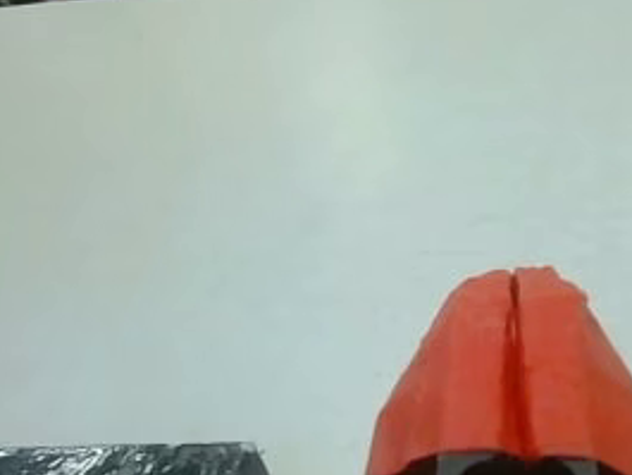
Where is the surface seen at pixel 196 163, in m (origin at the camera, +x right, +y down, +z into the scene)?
(-0.053, -0.033, 0.370)

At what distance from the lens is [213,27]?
1.907 ft

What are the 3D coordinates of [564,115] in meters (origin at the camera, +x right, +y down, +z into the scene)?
(0.112, -0.058, 0.324)

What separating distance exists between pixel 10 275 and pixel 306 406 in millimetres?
161

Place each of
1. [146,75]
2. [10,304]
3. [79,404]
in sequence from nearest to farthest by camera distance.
[79,404] < [10,304] < [146,75]

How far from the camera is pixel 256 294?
25.7cm

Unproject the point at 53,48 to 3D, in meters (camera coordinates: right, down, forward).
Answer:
(-0.181, -0.131, 0.612)

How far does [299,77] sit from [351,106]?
0.07 metres

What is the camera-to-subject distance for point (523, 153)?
302 millimetres

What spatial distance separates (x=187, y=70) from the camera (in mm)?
500

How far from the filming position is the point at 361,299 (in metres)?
0.24

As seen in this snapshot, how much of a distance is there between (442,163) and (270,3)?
0.34 meters

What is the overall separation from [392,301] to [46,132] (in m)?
0.28

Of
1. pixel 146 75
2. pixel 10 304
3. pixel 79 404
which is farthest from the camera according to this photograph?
pixel 146 75

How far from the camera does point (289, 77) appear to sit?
0.45m

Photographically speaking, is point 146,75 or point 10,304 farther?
point 146,75

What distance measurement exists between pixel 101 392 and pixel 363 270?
0.293 feet

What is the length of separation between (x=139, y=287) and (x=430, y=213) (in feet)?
0.35

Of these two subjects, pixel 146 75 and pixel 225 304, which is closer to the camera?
pixel 225 304

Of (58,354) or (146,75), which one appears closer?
(58,354)

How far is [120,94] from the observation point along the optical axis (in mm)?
485

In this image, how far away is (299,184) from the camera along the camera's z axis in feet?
1.06

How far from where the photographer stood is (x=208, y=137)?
39.5 cm
